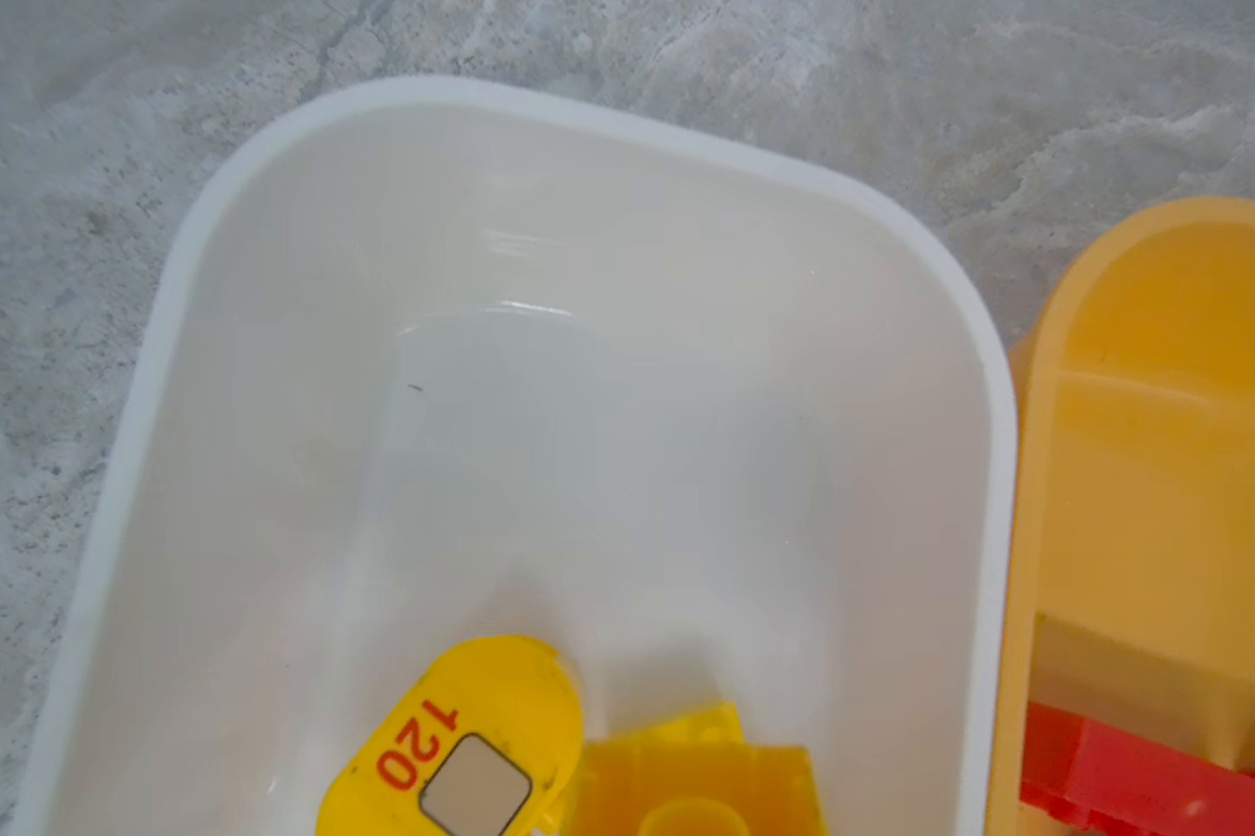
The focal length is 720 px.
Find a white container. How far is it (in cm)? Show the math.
Location: (139, 447)
Opposite edges: (71, 602), (994, 693)
Size in pixels = √((994 - 71)² + (693 - 602)²) = 927 px
Real size ≈ 16.3 cm
Depth = focal length · real size / size in pixels = 720 · 16.3 / 927 = 12.7 cm
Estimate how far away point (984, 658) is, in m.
0.137
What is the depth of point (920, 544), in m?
0.163
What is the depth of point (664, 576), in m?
0.194
